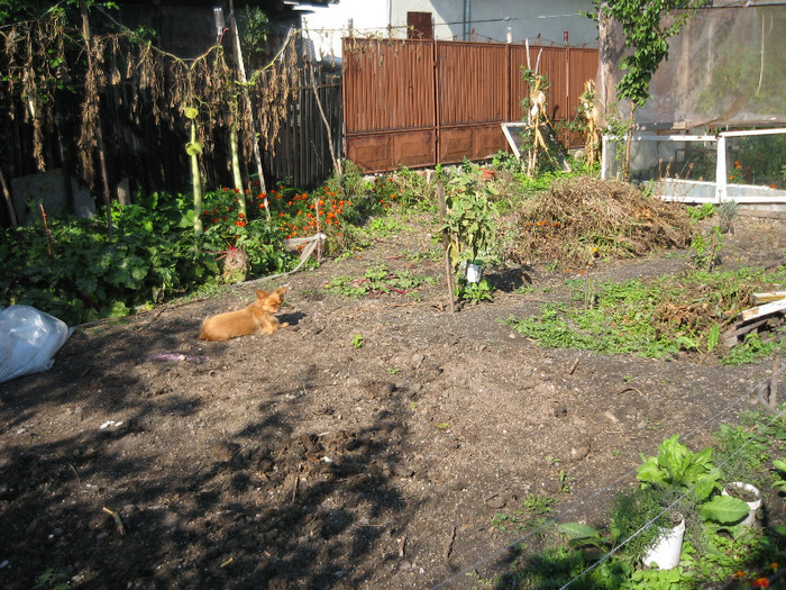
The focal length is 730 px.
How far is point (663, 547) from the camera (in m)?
3.82
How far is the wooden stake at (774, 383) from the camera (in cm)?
513.3
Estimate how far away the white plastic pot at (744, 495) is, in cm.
415.2
